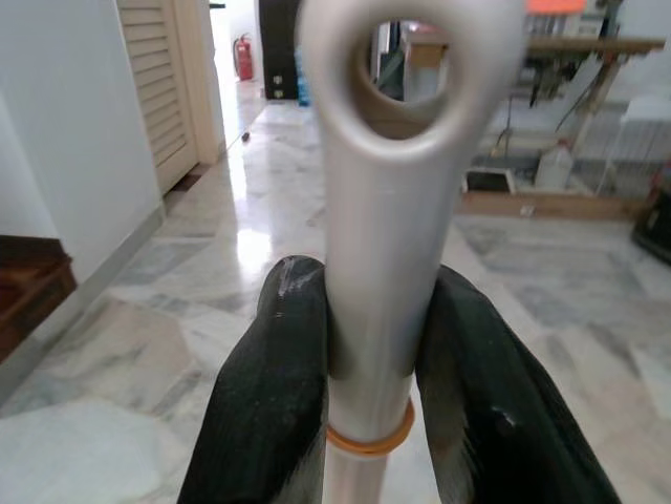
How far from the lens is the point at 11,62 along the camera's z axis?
0.950 m

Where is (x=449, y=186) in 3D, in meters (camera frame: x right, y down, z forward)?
(0.016, -0.009, 0.063)

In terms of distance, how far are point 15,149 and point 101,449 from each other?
0.709m

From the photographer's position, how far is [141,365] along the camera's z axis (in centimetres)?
106.3

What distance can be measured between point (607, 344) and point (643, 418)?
0.778ft

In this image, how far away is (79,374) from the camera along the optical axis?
1035 millimetres

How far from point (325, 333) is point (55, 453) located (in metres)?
1.075

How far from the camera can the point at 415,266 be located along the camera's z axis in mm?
70

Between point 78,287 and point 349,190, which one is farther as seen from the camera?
point 78,287

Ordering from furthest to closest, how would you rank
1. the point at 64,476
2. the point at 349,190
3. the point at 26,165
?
the point at 26,165, the point at 64,476, the point at 349,190

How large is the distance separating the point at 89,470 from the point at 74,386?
0.232m

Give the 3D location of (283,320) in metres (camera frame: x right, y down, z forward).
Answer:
(-0.010, 0.012, 0.070)

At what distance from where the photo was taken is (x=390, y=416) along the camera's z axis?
0.097 metres

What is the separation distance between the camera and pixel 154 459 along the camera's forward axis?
87.3 centimetres

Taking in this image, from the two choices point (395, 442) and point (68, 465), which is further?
point (68, 465)

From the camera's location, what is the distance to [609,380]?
3.455 feet

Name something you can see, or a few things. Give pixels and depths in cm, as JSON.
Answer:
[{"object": "handle", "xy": [383, 221], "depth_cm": 6.4}]

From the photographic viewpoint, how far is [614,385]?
1.040m
